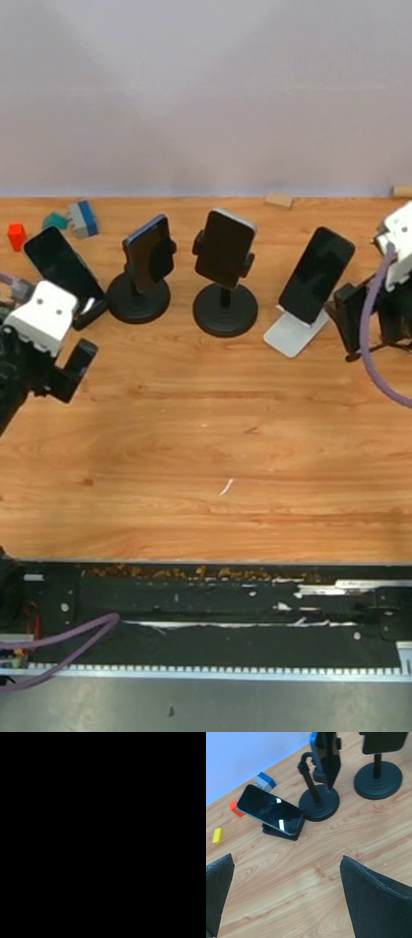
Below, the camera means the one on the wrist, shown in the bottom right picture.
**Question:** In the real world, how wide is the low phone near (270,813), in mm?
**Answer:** Something like 72mm.

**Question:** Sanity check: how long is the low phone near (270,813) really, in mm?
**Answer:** It's about 147mm long.

